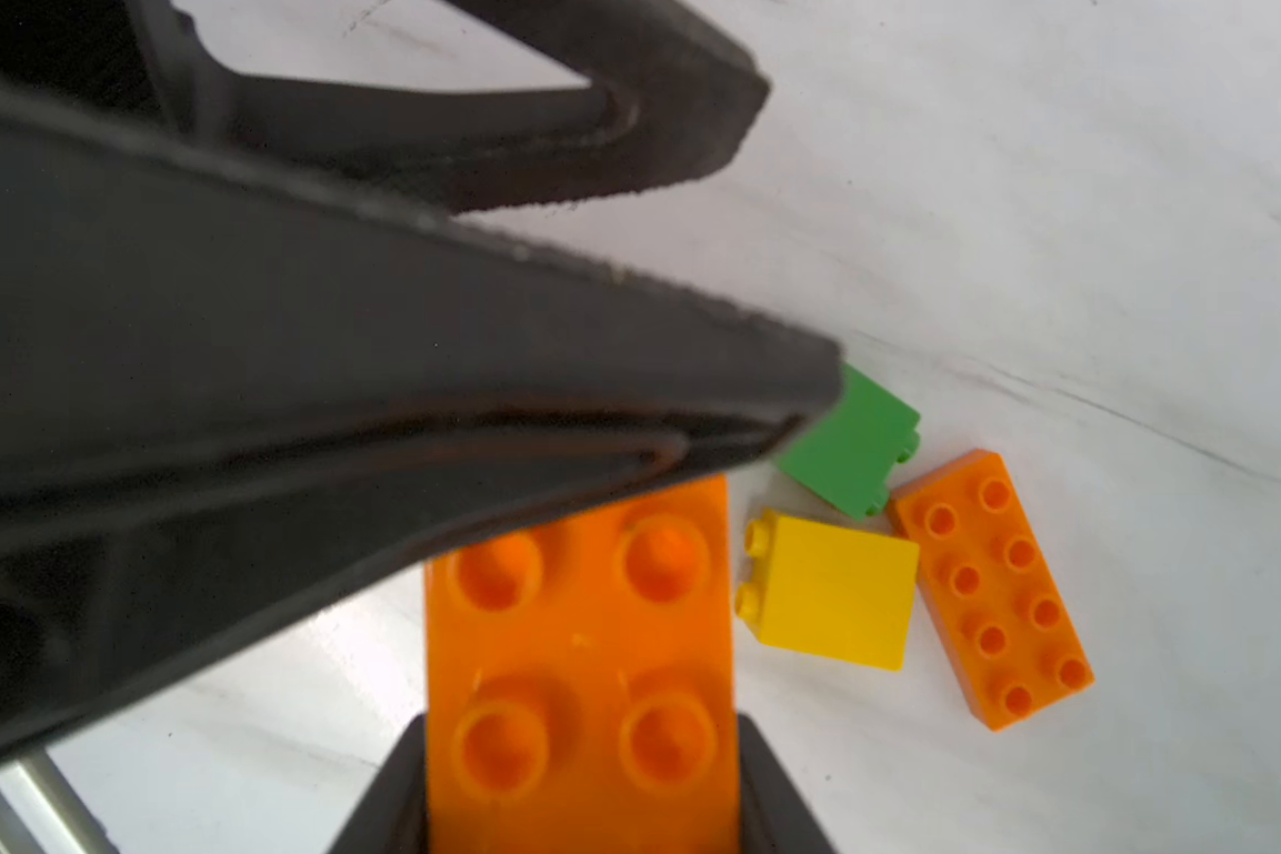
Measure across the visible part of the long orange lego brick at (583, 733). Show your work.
True span ≈ 3.2 cm
Edge pixels: (429, 739), (735, 728)
Span in the image = sqrt((735 - 429)^2 + (739 - 728)^2) = 306 px
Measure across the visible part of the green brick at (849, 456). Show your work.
True span ≈ 3.2 cm
Edge pixels: (821, 497), (892, 394)
Span in the image = sqrt((892 - 821)^2 + (497 - 394)^2) = 125 px
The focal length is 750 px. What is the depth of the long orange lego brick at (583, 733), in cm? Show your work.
Distance from the camera = focal length * true span / span in the image = 750 * 3.2 / 306 = 7.8 cm
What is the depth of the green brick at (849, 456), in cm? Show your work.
Distance from the camera = focal length * true span / span in the image = 750 * 3.2 / 125 = 19.2 cm
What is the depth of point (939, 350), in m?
0.213
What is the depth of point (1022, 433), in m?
0.212
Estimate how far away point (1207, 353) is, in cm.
21.5
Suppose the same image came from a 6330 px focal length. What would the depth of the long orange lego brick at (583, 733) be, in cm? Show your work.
Distance from the camera = focal length * true span / span in the image = 6330 * 3.2 / 306 = 66.2 cm
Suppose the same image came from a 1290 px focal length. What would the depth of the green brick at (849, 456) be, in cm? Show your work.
Distance from the camera = focal length * true span / span in the image = 1290 * 3.2 / 125 = 33.0 cm
